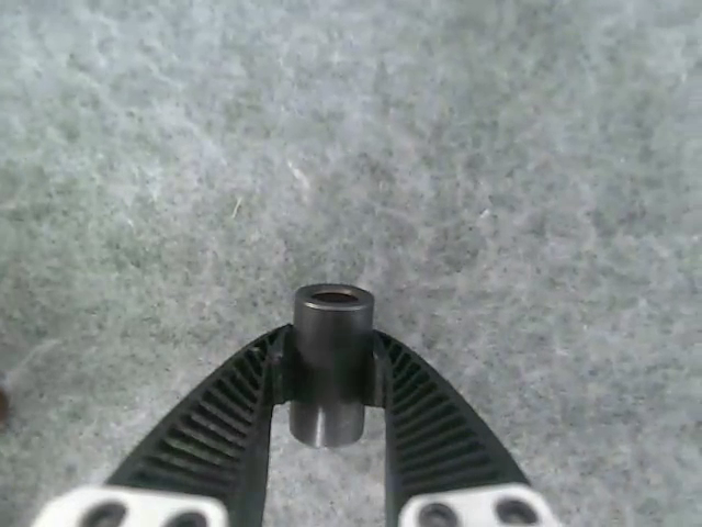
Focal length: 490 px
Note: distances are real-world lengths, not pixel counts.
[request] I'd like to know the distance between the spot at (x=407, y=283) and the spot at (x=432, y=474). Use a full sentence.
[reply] As the crow flies, the spot at (x=407, y=283) to the spot at (x=432, y=474) is 60 mm.
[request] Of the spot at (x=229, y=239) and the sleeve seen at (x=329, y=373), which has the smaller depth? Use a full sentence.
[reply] Of the spot at (x=229, y=239) and the sleeve seen at (x=329, y=373), the camera is closer to the sleeve seen at (x=329, y=373).
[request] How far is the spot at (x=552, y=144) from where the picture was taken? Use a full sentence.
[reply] Looking through the camera, the spot at (x=552, y=144) is about 128 mm away.
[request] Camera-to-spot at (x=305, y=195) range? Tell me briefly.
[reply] The spot at (x=305, y=195) is at a depth of 132 mm.
